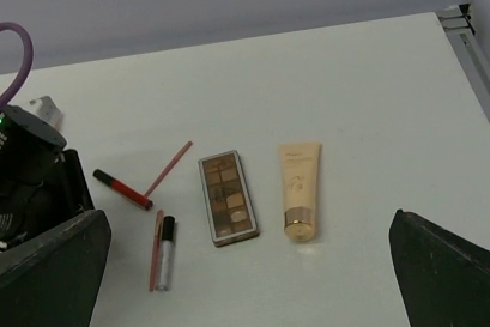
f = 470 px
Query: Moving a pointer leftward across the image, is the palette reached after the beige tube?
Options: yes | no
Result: yes
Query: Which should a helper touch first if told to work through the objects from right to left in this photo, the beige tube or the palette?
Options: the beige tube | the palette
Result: the beige tube
